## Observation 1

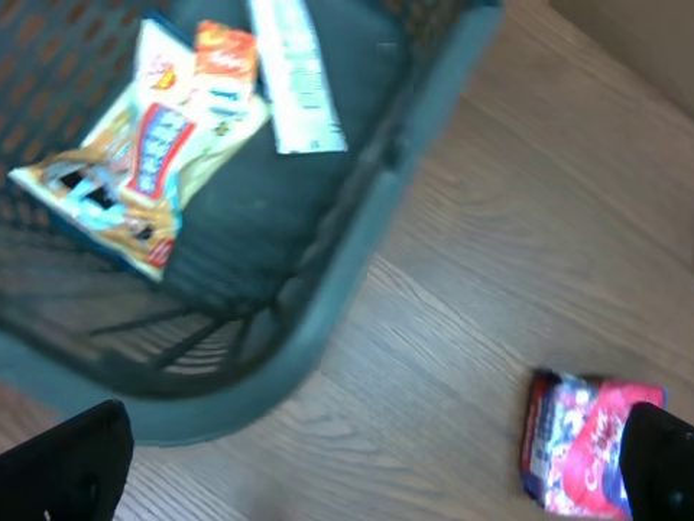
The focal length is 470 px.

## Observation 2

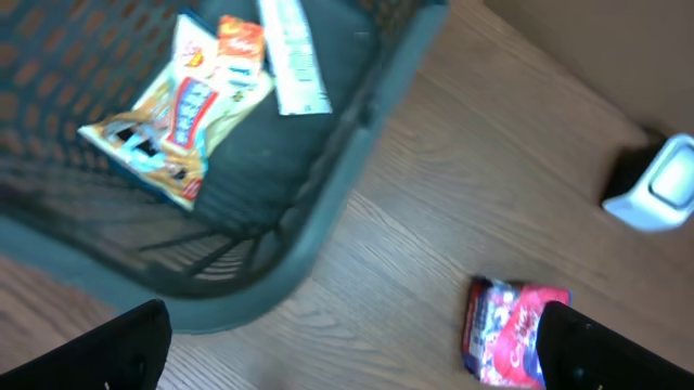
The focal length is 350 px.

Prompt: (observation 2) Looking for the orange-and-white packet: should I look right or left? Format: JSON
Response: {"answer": "left"}

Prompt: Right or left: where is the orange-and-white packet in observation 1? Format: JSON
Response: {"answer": "left"}

